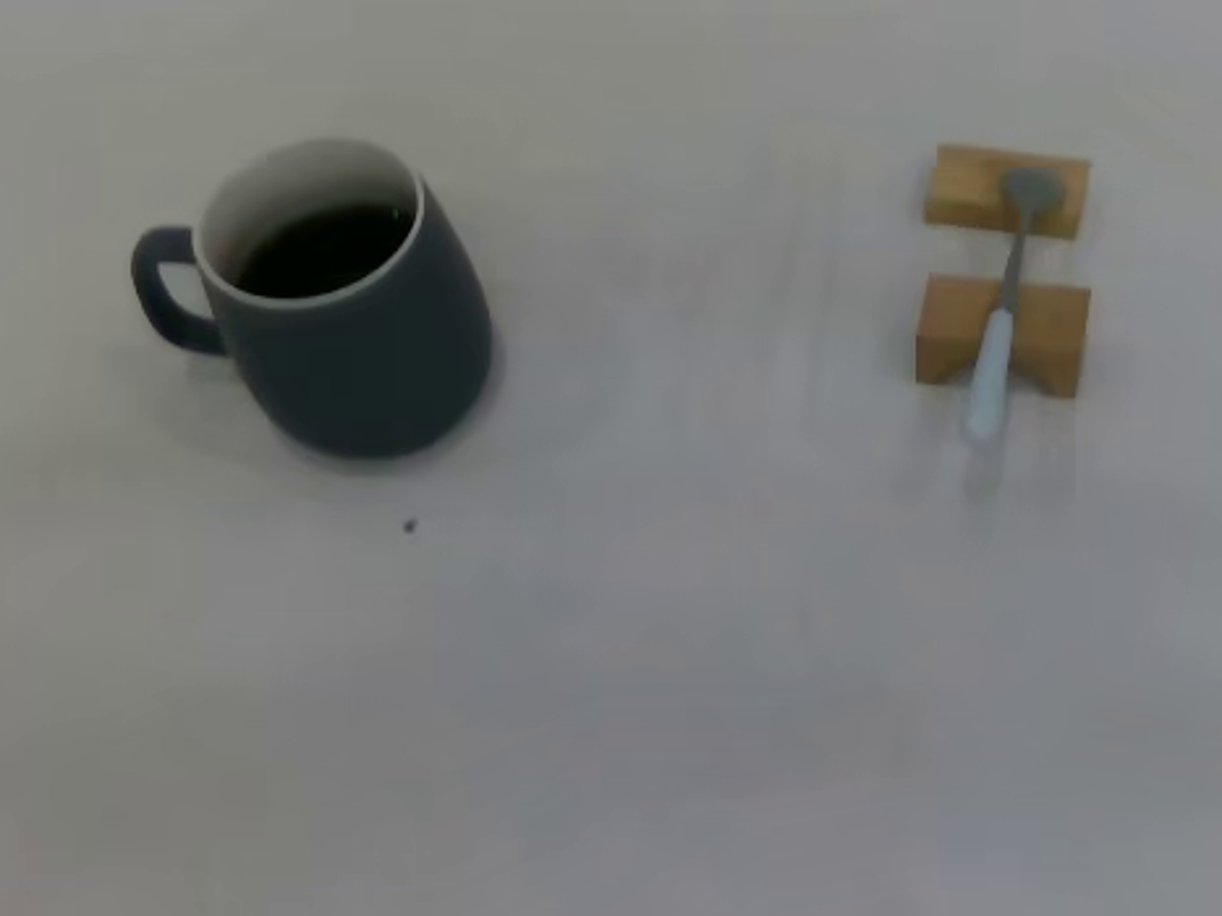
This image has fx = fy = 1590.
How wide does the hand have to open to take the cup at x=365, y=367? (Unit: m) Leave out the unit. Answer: 0.089
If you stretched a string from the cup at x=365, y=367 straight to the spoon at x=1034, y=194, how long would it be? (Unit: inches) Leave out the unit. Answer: 10.3
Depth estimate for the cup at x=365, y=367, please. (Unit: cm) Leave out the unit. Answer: 55.6
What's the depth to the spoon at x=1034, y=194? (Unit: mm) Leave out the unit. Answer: 614
